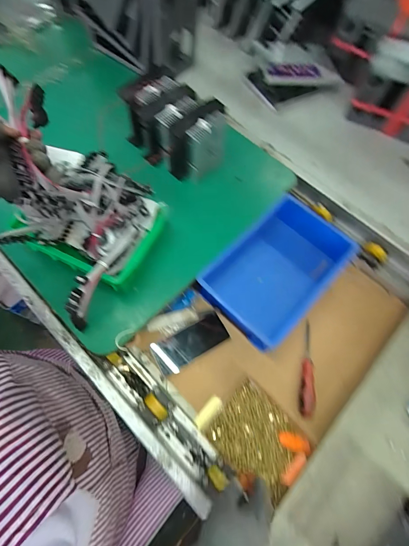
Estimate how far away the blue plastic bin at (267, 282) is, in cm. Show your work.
Edges: (326, 221), (230, 322)
Physical size ~ 30.4 cm
Size in pixels = sqrt((326 - 230)**2 + (322 - 221)**2) = 139 px
Focal length ~ 280 px
Depth = focal length * physical size / size in pixels = 280 * 30.4 / 139 = 61.2 cm
